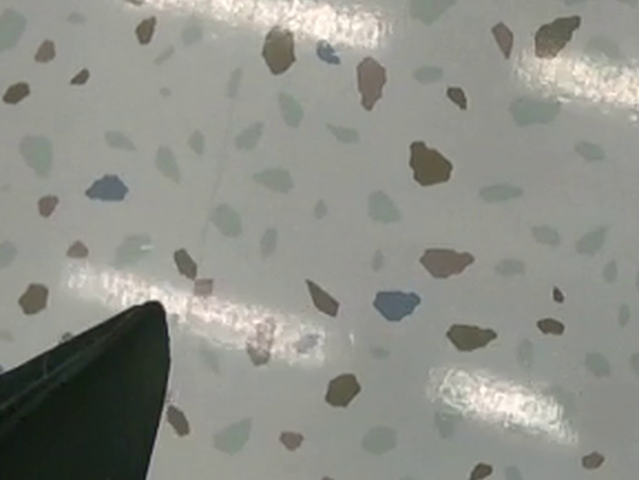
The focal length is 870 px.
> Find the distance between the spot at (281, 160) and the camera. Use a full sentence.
Along the camera's viewing axis, the spot at (281, 160) is 36 cm out.
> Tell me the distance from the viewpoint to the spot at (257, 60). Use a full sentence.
From the viewpoint of this photo, the spot at (257, 60) is 36 cm away.
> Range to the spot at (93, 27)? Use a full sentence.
The spot at (93, 27) lies at roughly 38 cm from the camera.
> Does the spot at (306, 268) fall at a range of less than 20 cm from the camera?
No.
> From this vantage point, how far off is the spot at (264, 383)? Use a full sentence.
The depth of the spot at (264, 383) is 37 cm.
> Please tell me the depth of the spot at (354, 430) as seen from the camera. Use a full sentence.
Measured from the camera, the spot at (354, 430) is 35 cm away.
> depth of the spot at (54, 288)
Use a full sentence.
The camera sees the spot at (54, 288) at a depth of 40 cm.
